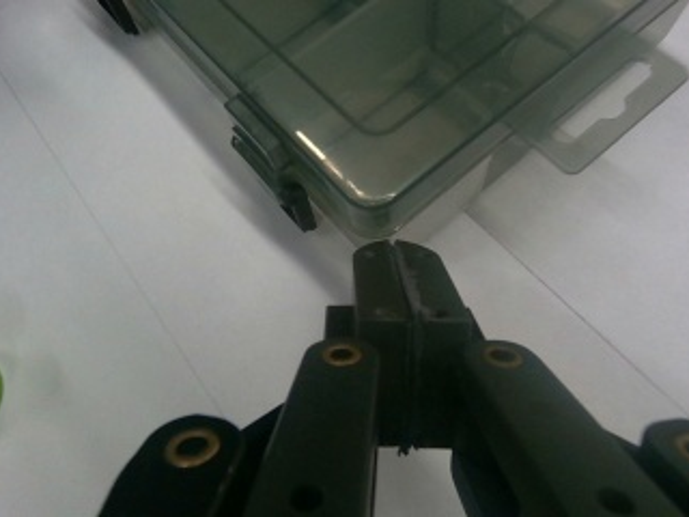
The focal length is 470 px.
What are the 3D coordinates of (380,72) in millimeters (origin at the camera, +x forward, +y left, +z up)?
(111, -8, 44)

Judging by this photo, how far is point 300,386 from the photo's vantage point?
64 mm

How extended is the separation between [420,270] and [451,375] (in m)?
0.023

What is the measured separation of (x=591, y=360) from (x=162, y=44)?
190 mm

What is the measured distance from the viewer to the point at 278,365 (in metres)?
0.134

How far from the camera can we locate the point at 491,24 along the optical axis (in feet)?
0.380

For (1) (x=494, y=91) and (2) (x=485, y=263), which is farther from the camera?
(2) (x=485, y=263)

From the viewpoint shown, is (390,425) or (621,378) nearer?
(390,425)

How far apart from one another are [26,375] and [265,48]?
0.397ft

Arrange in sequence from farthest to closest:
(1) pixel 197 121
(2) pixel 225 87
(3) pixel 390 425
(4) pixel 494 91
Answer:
(1) pixel 197 121
(2) pixel 225 87
(4) pixel 494 91
(3) pixel 390 425

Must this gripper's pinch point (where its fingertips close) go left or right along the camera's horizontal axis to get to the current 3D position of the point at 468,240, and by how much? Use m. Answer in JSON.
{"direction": "right", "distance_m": 0.027}

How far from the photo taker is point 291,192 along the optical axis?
125 mm

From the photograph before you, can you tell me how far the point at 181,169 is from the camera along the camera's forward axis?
0.539 feet

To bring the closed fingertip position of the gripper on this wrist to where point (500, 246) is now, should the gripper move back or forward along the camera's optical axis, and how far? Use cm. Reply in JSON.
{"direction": "forward", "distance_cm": 2.5}

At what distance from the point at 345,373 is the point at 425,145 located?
56mm

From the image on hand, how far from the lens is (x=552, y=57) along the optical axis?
4.19 inches

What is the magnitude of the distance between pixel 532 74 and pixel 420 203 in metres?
0.039

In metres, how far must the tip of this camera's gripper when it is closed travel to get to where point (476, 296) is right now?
0.035

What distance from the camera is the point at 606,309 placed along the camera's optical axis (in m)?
0.127

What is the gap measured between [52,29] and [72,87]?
1.48 inches

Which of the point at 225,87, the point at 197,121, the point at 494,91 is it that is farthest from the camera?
the point at 197,121

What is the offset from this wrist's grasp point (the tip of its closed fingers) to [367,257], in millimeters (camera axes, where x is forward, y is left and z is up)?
(-14, 5, 7)

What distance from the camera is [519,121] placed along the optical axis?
0.107m

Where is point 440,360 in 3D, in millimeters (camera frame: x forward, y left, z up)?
(76, -16, -17)

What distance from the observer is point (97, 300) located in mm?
150

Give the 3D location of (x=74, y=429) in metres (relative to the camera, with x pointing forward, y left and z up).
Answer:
(0.136, 0.078, -0.050)

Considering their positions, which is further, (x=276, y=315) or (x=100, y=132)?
(x=100, y=132)
